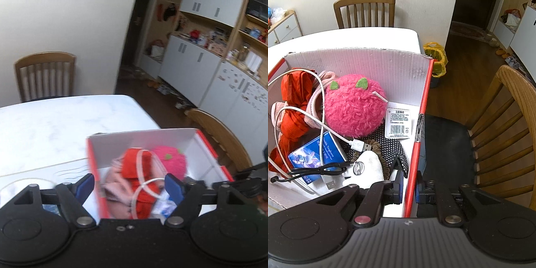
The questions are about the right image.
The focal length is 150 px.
- the surface at (492, 66) distance from viewpoint: 156.8 cm
- lens-to-surface at (467, 83) distance: 139.1 cm
- the surface at (402, 26) depth estimate: 93.0 cm
- depth reading for the surface at (377, 187): 9.3 cm
- depth to the surface at (448, 234): 4.7 cm
- estimated depth of the surface at (313, 214): 5.4 cm
- sensor-to-surface at (454, 78) distance: 142.3 cm
